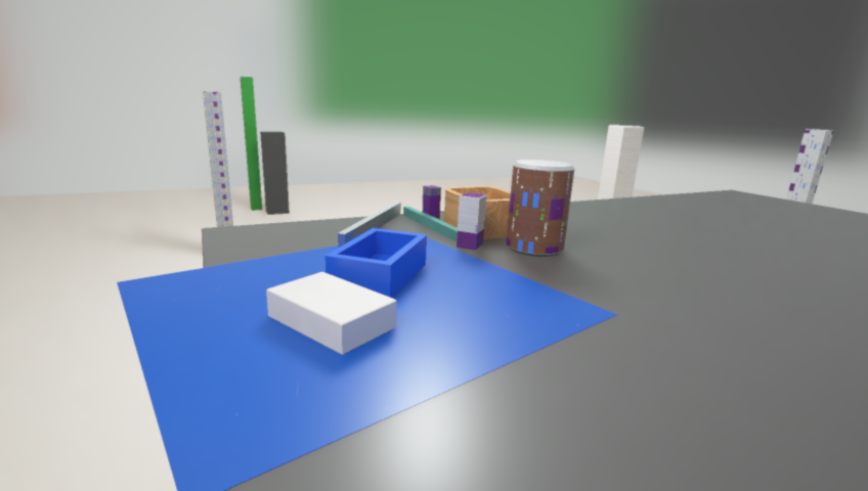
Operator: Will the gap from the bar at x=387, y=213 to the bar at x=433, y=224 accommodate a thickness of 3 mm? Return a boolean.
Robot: True
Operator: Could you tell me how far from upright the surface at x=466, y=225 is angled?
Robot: Approximately 0°
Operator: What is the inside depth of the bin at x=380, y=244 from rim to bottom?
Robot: Approximately 27 mm
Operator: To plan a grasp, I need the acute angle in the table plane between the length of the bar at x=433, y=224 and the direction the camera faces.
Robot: Approximately 30°
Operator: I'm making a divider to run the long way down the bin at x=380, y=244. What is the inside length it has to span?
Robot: Approximately 92 mm
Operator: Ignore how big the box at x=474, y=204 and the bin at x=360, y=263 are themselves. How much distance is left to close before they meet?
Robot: Approximately 80 mm
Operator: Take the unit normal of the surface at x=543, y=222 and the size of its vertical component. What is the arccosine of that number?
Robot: Approximately 90°
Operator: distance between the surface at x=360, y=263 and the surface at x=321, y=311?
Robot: Approximately 86 mm
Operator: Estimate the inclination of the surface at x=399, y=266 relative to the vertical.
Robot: Approximately 1°
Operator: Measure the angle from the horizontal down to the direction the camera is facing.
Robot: Approximately 17°
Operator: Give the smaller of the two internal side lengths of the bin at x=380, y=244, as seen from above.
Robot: Approximately 49 mm
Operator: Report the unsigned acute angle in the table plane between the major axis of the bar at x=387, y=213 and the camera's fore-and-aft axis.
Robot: Approximately 14°
